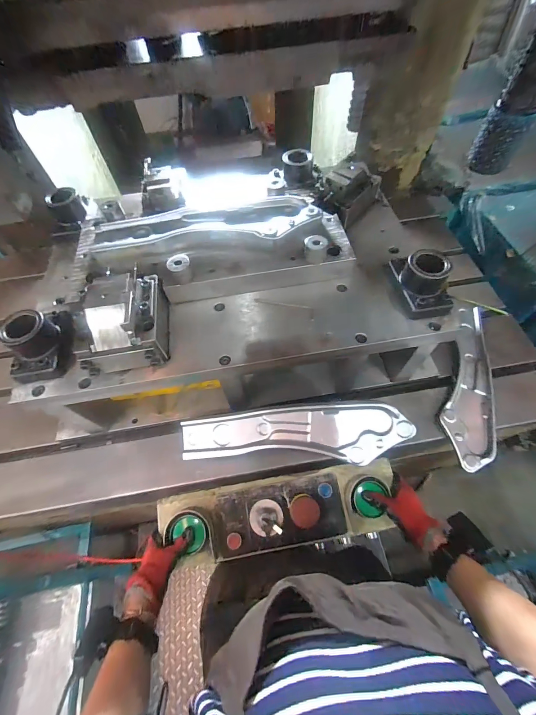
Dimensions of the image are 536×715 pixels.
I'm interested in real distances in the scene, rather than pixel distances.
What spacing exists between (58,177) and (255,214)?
68.8cm

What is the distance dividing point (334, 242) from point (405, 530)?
1.778 feet

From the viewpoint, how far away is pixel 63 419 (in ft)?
2.23

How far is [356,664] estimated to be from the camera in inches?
9.16

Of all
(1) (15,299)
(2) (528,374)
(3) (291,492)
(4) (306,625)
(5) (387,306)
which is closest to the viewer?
(4) (306,625)

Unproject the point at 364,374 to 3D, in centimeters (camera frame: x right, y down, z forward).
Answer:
(21.5, 3.9, 67.1)

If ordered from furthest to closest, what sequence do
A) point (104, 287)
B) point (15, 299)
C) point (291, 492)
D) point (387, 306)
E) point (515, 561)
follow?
point (515, 561) → point (15, 299) → point (291, 492) → point (387, 306) → point (104, 287)

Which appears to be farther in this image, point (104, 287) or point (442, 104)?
point (442, 104)

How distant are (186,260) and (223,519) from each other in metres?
0.52

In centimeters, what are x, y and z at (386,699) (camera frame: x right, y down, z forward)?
(8.3, 23.9, 21.1)

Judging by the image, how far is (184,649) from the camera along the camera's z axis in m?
0.65

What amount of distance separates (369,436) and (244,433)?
0.775 feet

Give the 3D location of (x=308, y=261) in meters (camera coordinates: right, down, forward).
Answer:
(0.076, -0.183, 0.572)

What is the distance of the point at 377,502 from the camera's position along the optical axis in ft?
1.93

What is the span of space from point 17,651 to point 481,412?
1373mm

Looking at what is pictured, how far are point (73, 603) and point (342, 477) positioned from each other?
901mm

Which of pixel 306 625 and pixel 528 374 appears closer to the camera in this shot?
pixel 306 625

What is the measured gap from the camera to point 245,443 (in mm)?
585

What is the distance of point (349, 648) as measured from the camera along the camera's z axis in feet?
0.80

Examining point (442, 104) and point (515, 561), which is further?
point (515, 561)

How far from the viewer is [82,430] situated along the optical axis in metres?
0.68

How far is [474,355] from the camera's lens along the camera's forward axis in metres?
0.75

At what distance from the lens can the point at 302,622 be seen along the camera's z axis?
25.6cm
